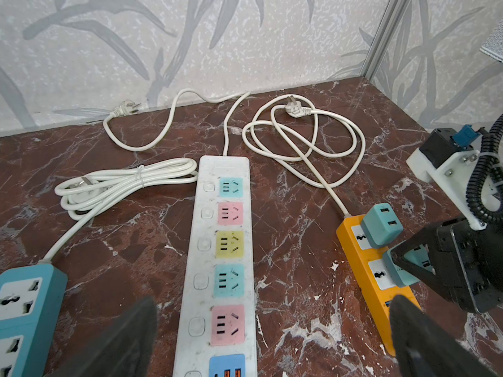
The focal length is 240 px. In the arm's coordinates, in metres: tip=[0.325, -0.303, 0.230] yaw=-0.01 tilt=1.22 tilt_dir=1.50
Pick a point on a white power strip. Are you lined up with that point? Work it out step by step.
White power strip: pixel (224, 256)
Where the gripper would land, going straight down: (238, 373)
Error right in the image ≈ -0.027 m
Error up in the image ≈ 0.107 m
Image right, in the arm's axes = (cos(yaw), sin(yaw)) = (cos(-0.01), sin(-0.01)) = (1.000, -0.010)
Image up, in the arm's axes = (-sin(yaw), cos(yaw)) = (0.010, 1.000)
Move = error right * image right + error up * image up = -0.027 * (1.000, -0.010) + 0.107 * (0.010, 1.000) = (-0.026, 0.107) m
Target = tip + move = (0.325, -0.303) + (-0.026, 0.107) = (0.299, -0.196) m
Length of the move = sqrt((-0.026)^2 + 0.107^2) = 0.110 m
Lined up (within 0.02 m)? 0.110 >= 0.02, so no
